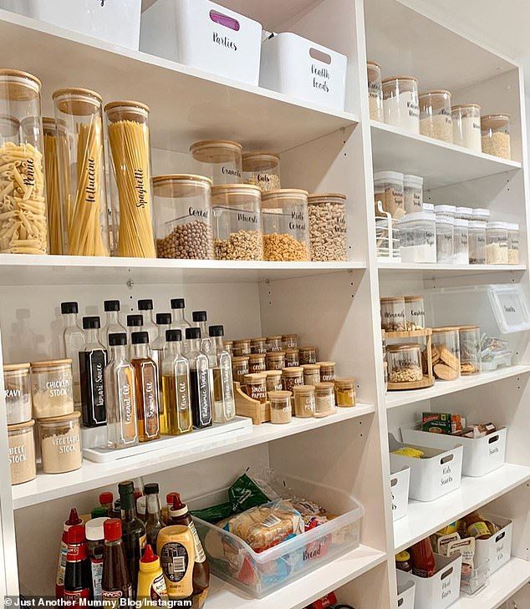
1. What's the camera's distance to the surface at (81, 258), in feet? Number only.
5
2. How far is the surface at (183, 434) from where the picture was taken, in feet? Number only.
6
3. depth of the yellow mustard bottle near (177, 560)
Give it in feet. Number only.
6
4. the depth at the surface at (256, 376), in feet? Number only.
7
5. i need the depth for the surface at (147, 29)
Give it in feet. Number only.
6
